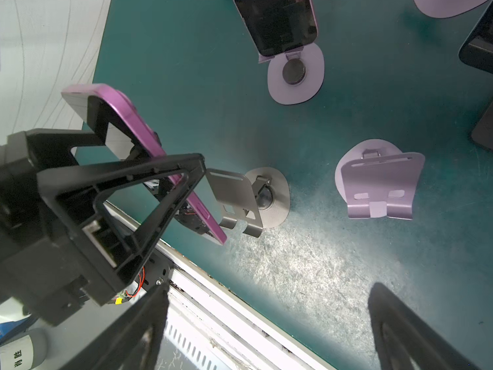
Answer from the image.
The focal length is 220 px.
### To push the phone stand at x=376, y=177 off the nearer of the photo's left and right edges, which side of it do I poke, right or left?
Left.

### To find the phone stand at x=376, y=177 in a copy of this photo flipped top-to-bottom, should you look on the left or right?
Right.

